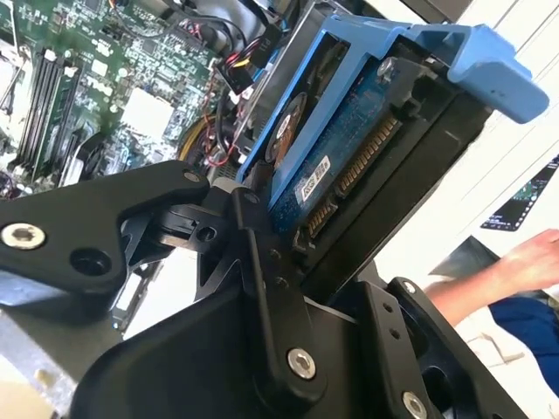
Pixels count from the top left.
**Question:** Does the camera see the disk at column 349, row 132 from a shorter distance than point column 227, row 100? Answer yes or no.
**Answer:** yes

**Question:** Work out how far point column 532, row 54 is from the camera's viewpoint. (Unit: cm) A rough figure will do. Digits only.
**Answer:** 36

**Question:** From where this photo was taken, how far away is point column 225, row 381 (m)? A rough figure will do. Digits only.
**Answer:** 0.06

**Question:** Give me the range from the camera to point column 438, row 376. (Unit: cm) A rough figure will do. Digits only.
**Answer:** 10

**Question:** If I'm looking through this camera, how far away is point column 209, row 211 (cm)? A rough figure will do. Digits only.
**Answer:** 11

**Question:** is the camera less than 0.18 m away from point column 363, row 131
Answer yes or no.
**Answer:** yes

